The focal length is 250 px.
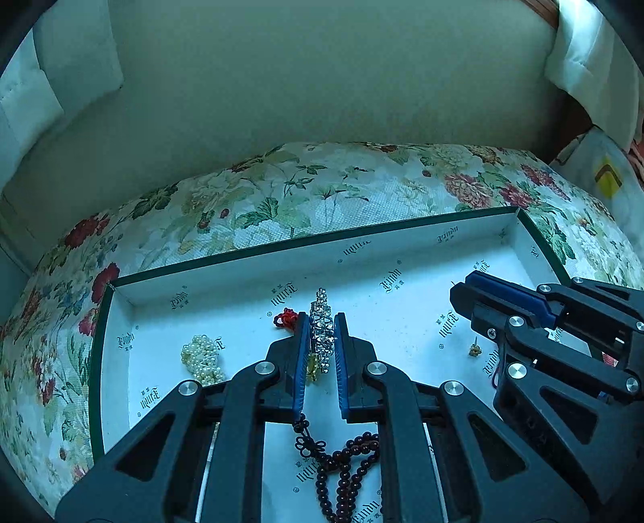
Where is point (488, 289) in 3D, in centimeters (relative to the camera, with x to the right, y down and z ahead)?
(8.5, 1.5, 10.5)

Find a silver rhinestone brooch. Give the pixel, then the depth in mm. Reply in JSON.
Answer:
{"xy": [322, 334], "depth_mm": 118}

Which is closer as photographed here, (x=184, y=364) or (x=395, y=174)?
(x=184, y=364)

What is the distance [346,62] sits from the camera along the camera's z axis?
25.7 centimetres

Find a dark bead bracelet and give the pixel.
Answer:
(346, 463)

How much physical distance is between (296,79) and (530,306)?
34.1 cm

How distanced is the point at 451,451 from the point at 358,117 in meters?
0.39

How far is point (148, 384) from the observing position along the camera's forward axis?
0.12m

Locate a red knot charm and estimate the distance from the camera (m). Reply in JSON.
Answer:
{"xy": [287, 318], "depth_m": 0.140}

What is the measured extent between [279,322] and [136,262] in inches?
7.02

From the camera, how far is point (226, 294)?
0.510 feet

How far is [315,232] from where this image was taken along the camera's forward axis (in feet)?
0.64

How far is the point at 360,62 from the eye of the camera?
25.8cm

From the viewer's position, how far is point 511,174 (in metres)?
0.28

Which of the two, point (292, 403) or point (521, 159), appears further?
point (521, 159)

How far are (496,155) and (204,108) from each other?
0.45 m

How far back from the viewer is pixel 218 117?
272mm

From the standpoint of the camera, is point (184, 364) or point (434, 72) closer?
point (184, 364)

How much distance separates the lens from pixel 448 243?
16.8 centimetres

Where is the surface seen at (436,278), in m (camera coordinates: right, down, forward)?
(0.081, 0.013, 0.161)
